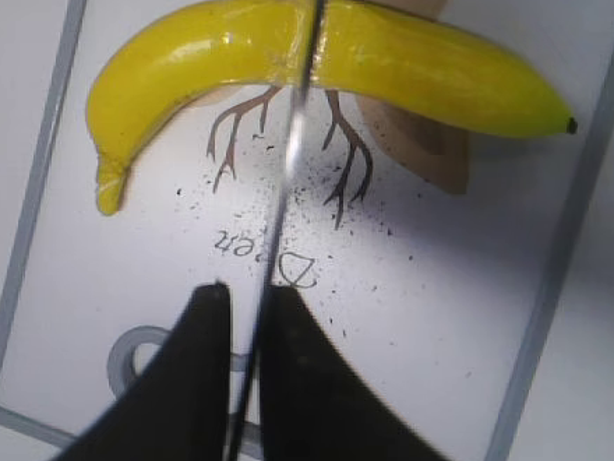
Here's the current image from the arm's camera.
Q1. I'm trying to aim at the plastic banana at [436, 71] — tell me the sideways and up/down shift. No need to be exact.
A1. The planar move that aligns the end effector with the plastic banana at [436, 71] is 0.07 m to the right and 0.02 m up.

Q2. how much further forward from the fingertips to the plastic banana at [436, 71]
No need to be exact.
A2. The gripper's remaining advance to be level with the plastic banana at [436, 71] is 0.14 m.

